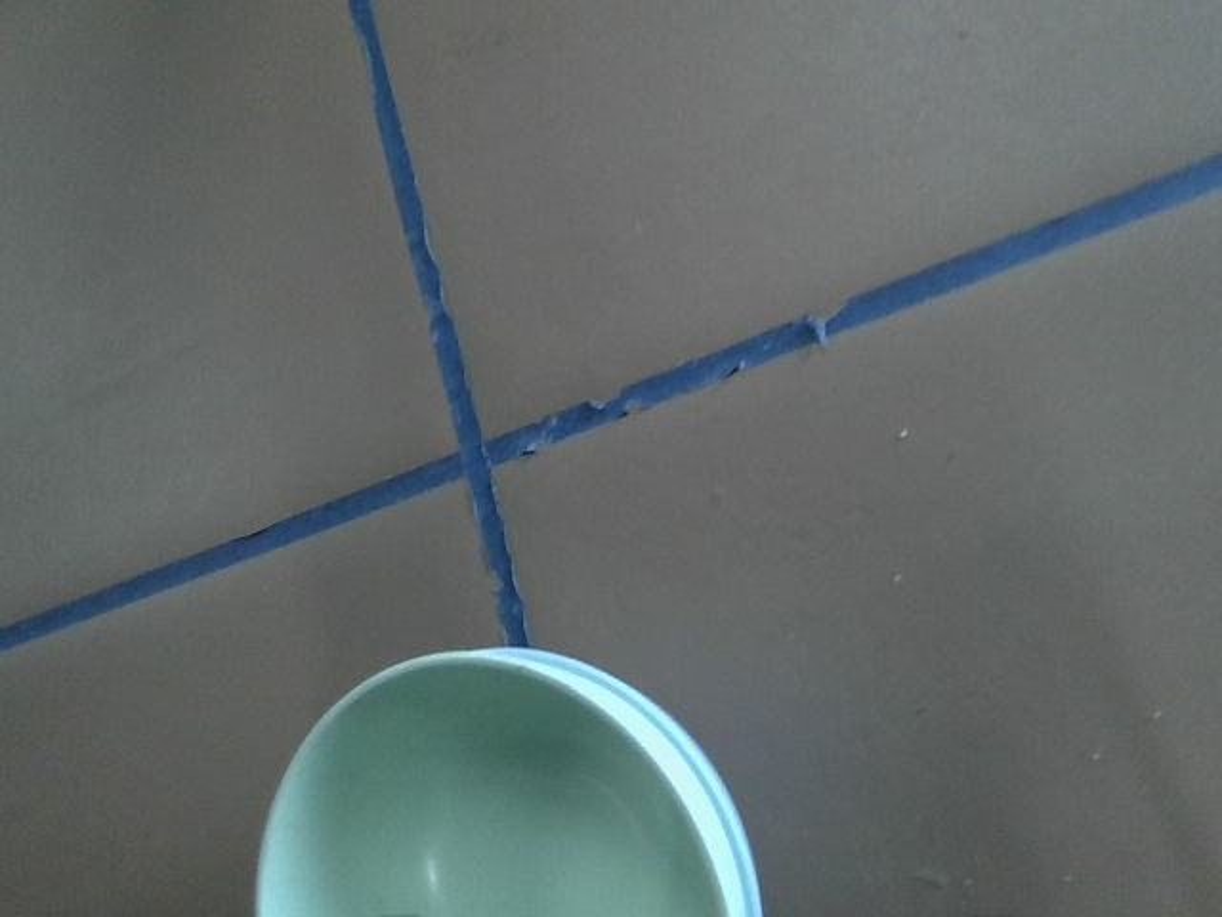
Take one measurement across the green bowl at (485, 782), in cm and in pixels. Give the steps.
Real span ≈ 12.9 cm
Edge pixels: (281, 783), (720, 783)
Span in the image = 720 - 281 = 439 px
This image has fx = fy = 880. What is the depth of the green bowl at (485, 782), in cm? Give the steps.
Depth = focal length · real span / span in the image = 880 · 12.9 / 439 = 25.9 cm
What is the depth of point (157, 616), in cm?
34.8
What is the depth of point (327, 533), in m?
0.331
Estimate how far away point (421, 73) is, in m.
0.354
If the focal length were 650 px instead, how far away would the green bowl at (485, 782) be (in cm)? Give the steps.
Depth = focal length · real span / span in the image = 650 · 12.9 / 439 = 19.1 cm
